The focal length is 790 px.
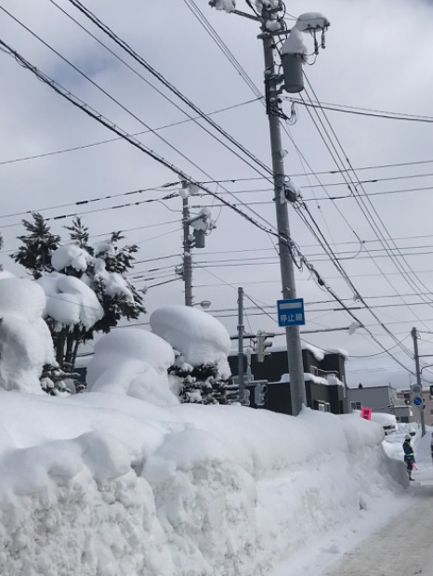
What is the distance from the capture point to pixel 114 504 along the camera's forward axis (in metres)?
6.55

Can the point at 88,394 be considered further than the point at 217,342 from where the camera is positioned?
No

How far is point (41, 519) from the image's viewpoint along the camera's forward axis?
18.6 feet

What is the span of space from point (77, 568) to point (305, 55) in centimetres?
1570

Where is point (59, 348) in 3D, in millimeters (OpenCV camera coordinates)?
(-5318, 2036, 27333)

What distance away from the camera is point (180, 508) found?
7633 millimetres

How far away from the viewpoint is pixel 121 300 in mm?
31464

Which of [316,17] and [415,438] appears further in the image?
[415,438]

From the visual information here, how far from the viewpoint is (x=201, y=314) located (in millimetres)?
28864

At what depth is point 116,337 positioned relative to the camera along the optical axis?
2404 centimetres

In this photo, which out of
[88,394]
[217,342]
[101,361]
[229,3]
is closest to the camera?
[88,394]

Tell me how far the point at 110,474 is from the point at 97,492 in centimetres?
21

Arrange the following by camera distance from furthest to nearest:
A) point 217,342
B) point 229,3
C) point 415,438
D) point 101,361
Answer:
point 415,438 → point 217,342 → point 101,361 → point 229,3

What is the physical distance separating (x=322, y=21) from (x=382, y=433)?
39.5ft

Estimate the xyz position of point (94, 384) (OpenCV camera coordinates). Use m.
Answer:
(-3.45, 2.71, 22.92)

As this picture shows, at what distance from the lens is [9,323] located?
16161 mm

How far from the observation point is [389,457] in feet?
75.3

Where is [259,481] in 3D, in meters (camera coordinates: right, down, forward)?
(0.61, 2.68, 11.13)

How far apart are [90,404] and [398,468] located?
16.2 m

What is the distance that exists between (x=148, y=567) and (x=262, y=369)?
50.7m

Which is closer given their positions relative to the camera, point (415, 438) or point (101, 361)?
point (101, 361)

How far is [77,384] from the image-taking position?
32291mm

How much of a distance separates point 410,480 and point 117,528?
2044cm
